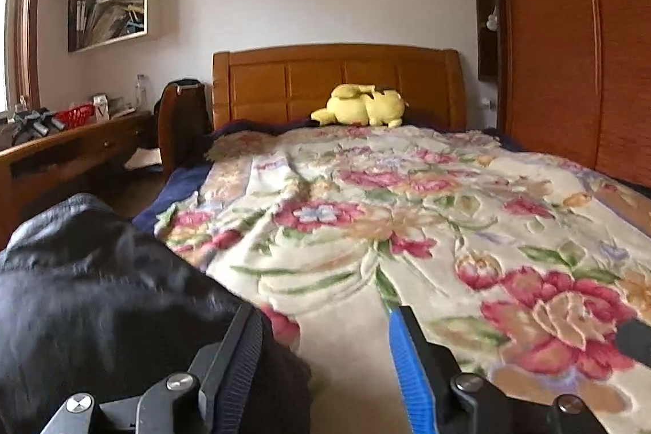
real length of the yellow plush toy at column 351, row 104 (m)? It's about 0.38m long.
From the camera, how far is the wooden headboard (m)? I'd say 1.77m.
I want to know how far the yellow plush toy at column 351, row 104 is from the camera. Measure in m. It's roughly 1.62m from the lens.
